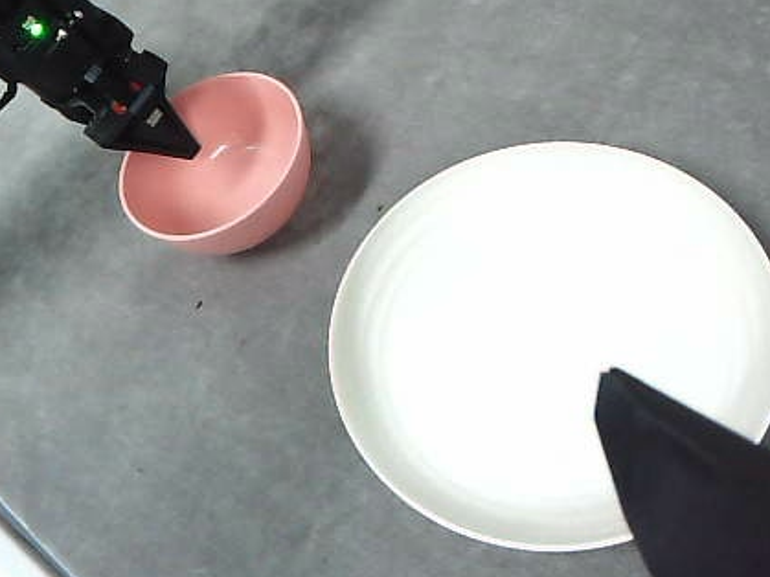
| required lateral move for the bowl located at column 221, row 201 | Left. |
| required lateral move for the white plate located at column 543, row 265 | Right. |
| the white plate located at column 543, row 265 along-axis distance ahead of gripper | 275 millimeters. |
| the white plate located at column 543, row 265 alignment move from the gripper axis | 128 millimeters right; 112 millimeters down. |
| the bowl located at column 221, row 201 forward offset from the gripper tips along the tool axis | 383 millimeters. |
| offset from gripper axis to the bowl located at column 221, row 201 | 44 millimeters left; 119 millimeters down. |
